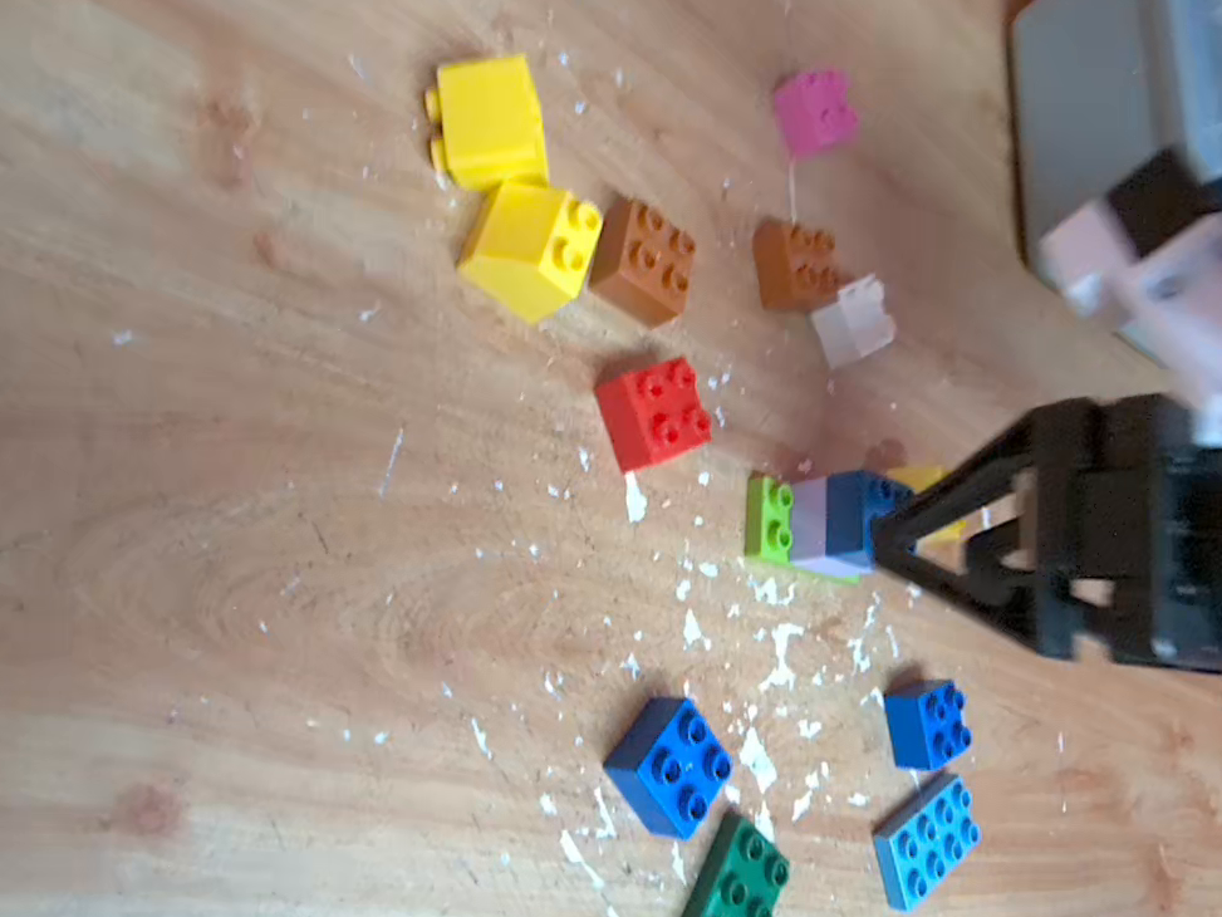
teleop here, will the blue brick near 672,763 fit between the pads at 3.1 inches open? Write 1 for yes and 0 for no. 1
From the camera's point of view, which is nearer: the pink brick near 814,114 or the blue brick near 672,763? the blue brick
